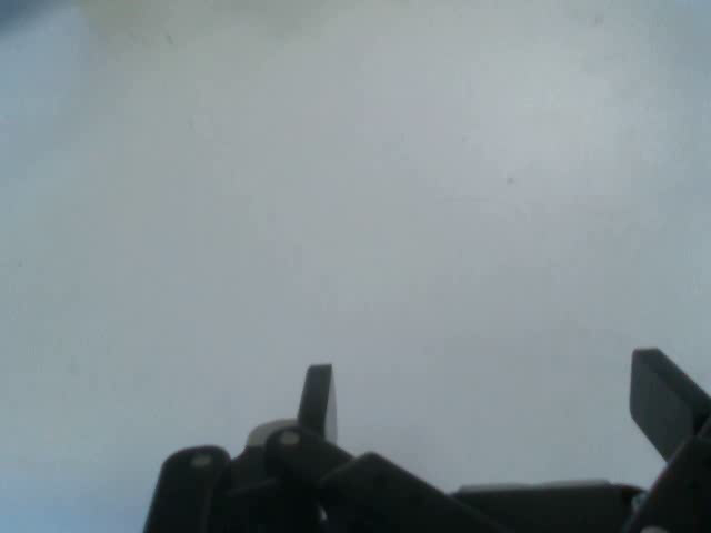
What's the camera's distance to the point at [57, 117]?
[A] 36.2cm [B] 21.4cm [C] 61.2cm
[A]
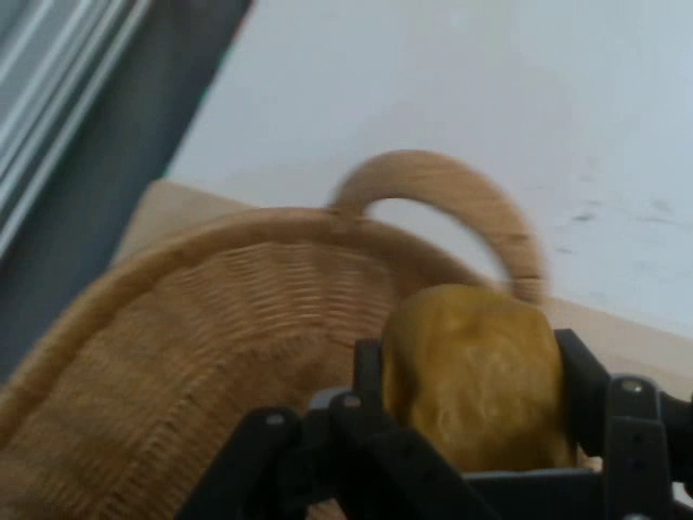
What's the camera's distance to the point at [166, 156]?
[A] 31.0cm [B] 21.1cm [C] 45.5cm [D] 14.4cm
[C]
